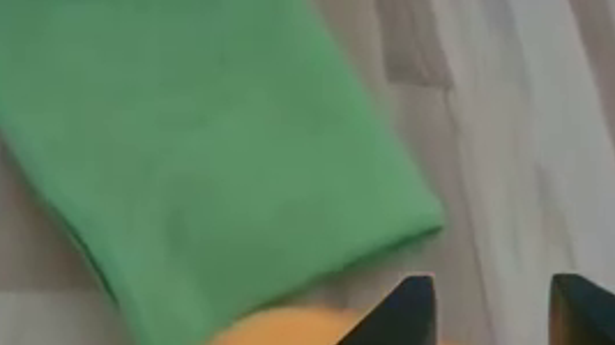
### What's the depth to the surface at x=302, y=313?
It's about 30.9 cm away.

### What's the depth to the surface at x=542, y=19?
It's about 44.4 cm away.

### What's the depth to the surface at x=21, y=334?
It's about 29.7 cm away.

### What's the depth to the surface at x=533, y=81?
It's about 41.7 cm away.

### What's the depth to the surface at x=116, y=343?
It's about 30.2 cm away.

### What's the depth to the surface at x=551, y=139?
It's about 39.8 cm away.

